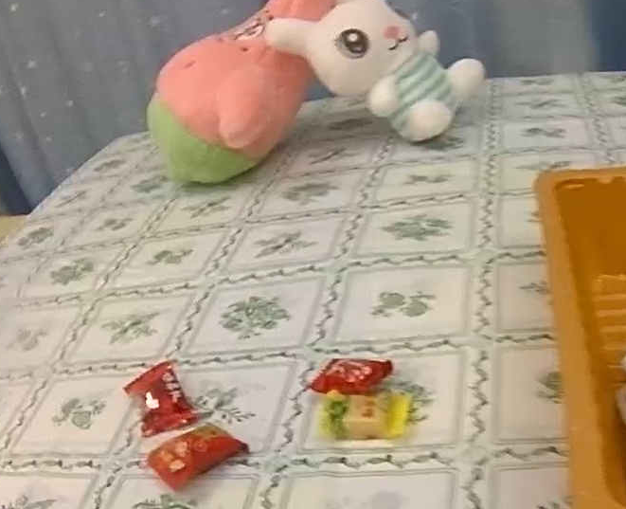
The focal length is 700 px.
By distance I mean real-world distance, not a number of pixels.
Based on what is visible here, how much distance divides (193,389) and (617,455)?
0.838ft

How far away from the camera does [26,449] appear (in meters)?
0.416

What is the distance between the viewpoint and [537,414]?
330 millimetres

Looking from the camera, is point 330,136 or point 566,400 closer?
point 566,400

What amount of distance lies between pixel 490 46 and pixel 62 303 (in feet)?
1.962

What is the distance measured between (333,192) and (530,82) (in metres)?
0.321

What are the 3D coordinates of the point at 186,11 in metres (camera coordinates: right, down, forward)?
(-0.205, -0.381, 1.054)

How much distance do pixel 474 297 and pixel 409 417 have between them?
107 mm

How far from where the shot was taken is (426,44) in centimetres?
66.9

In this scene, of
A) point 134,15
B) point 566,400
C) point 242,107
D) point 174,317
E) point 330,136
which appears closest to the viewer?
point 566,400

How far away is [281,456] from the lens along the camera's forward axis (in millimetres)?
353

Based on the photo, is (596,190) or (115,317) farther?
(115,317)

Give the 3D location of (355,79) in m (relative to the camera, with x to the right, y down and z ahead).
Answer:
(0.034, -0.160, 0.635)

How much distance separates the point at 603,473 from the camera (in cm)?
21.9

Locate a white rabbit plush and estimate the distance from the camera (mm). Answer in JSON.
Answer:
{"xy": [384, 46], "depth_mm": 633}

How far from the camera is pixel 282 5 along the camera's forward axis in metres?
0.662

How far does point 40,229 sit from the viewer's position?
73.0cm

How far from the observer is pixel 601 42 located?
0.809 meters
